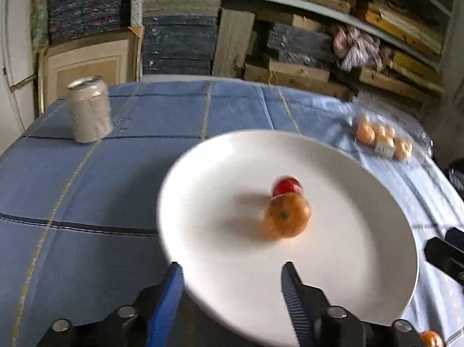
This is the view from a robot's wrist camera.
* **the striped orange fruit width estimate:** 4 centimeters.
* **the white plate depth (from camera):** 18 centimeters.
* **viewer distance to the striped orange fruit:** 18 centimeters.
